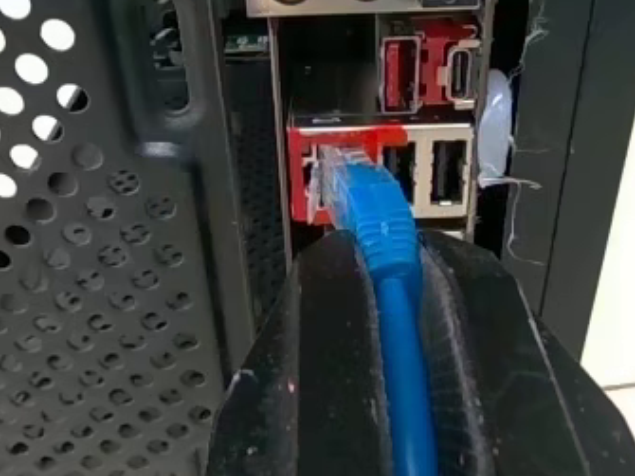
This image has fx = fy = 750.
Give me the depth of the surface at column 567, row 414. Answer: 2.5 inches
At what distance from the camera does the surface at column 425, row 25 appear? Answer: 4.9 inches
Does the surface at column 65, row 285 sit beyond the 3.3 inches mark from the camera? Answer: yes
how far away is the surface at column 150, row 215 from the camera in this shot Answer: 5.3 inches
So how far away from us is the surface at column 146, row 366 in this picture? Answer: 6.3 inches
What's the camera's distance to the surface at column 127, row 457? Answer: 7.0 inches
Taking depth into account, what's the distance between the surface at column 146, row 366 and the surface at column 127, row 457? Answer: 1.2 inches
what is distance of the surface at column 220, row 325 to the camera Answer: 6.1 inches
